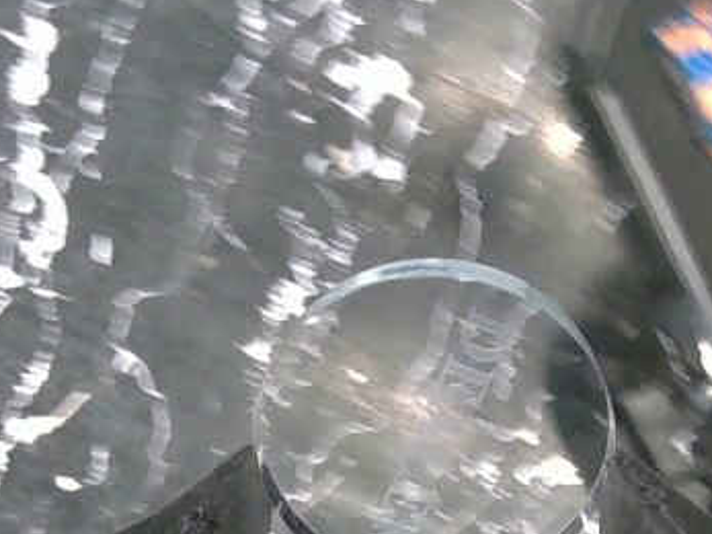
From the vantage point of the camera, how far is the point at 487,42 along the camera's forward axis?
10.78 inches

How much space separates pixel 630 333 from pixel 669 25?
0.11 m

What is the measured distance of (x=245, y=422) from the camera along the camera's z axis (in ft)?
1.01

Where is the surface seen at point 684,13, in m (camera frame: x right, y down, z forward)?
(0.087, -0.067, 0.213)

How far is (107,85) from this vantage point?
296 millimetres

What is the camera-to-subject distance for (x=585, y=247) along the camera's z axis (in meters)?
0.28

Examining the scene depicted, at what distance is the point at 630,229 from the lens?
0.28 meters

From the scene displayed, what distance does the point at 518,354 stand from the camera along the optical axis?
0.14 meters

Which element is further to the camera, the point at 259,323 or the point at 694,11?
the point at 259,323

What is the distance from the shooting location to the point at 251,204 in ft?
0.96

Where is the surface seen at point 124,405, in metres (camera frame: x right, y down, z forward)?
(-0.088, 0.053, 0.314)

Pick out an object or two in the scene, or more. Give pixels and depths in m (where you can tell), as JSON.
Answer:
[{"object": "clear round disc", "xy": [433, 415]}, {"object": "black white-veined marble tabletop", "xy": [33, 169], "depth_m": 0.305}]

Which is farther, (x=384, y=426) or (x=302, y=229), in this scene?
(x=302, y=229)

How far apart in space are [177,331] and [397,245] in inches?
3.48

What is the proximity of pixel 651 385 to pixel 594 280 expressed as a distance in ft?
0.15

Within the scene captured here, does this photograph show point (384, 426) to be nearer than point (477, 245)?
Yes

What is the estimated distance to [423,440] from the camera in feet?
0.47
